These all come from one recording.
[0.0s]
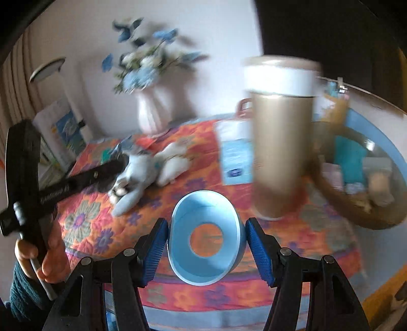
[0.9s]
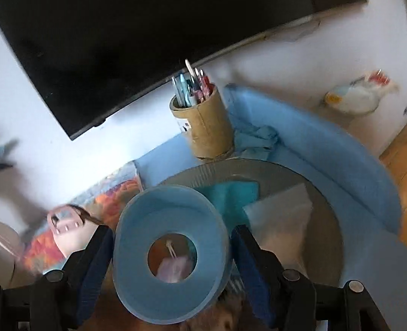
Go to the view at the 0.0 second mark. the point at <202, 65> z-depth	16.0 in
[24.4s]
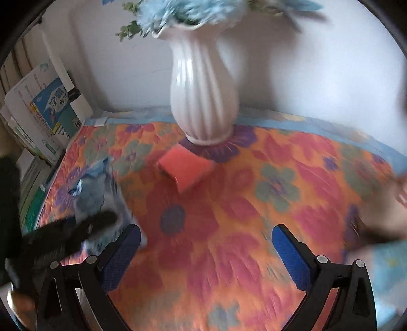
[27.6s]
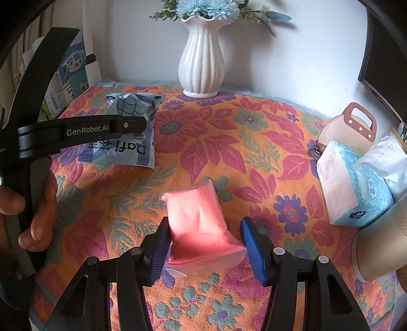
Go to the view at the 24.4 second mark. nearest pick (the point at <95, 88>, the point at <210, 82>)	the point at <210, 82>
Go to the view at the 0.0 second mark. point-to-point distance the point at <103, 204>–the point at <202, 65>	19.2 in
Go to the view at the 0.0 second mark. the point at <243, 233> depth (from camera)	4.0 in
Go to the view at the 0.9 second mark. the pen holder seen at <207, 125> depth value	15.7 in
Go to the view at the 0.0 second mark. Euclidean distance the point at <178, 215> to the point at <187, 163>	6.8 in
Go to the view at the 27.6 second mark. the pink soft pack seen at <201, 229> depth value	3.7 in
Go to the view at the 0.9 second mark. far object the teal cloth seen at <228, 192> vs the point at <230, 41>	the point at <230, 41>
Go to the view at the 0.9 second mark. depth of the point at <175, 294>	4.2 in
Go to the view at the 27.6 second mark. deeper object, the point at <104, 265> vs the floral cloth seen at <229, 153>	the floral cloth seen at <229, 153>
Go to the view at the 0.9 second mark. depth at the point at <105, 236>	3.7 in
